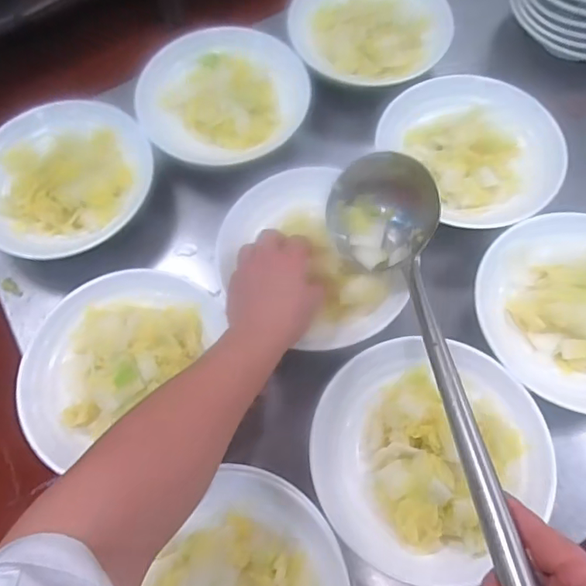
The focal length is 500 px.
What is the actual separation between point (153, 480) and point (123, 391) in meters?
0.199

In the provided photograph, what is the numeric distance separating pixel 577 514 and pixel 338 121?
21.42 inches

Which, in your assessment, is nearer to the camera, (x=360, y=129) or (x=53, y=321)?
(x=53, y=321)

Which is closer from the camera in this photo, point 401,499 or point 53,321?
point 401,499

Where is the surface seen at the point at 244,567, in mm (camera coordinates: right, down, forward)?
(-42, 238, 437)

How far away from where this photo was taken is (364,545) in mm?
465

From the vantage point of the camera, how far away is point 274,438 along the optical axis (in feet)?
1.766

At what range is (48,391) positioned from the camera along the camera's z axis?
1.712 feet

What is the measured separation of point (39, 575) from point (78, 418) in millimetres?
291

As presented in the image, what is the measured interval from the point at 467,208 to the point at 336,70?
0.263 metres

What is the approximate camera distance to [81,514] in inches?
10.87

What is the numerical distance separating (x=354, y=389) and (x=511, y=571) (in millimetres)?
228

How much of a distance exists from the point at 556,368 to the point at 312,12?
53.2cm

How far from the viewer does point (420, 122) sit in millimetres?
632

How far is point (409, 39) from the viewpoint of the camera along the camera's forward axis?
68.4 centimetres

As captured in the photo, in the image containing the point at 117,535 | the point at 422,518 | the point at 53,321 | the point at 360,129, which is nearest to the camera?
the point at 117,535

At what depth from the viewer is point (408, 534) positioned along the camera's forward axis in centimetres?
45.6

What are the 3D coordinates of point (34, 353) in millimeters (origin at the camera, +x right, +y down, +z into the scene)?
(-268, 62, 521)

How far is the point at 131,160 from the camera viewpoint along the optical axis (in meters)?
0.626

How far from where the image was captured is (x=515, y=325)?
55.1 cm

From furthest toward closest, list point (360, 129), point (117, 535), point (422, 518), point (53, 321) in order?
point (360, 129) → point (53, 321) → point (422, 518) → point (117, 535)

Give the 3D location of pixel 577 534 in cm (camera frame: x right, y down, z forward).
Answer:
(28.0, 23.7, 49.4)

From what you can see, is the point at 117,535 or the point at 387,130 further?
the point at 387,130
